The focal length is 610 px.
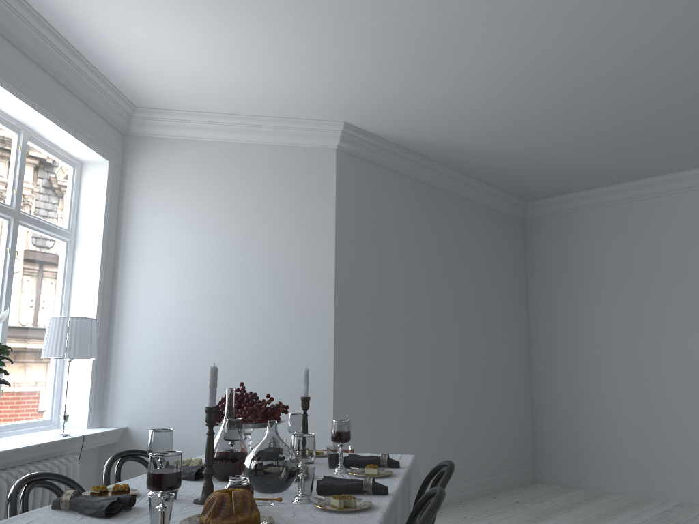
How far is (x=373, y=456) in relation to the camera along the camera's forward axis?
8.88 feet

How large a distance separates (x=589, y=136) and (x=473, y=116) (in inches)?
47.0

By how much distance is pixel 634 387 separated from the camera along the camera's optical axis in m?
6.50

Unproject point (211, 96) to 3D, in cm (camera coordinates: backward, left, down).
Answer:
(-468, 106, -128)

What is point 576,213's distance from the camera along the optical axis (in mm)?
7211

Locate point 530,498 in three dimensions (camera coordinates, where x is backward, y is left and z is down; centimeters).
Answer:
(-617, -184, 241)

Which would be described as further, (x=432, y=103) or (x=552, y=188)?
(x=552, y=188)

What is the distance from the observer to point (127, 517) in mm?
1741

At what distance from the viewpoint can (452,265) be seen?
635 centimetres

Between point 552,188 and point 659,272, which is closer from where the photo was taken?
point 659,272

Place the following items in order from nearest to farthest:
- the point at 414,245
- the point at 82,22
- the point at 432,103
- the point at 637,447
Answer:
the point at 82,22 → the point at 432,103 → the point at 414,245 → the point at 637,447

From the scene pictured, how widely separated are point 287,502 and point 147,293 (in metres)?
3.19

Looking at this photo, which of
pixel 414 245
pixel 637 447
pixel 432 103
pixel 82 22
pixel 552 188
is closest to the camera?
pixel 82 22

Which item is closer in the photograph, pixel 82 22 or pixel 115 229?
pixel 82 22

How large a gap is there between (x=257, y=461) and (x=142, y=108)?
3.68m

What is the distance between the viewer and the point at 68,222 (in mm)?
4616

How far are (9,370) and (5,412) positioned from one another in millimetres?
265

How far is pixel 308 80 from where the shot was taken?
441 cm

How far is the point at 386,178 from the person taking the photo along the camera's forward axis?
5.71 m

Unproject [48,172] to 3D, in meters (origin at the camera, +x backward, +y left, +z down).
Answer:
(-4.40, 2.19, -0.65)

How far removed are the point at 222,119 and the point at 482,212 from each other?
327cm

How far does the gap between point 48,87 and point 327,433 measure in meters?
3.19

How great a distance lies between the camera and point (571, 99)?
15.4 feet
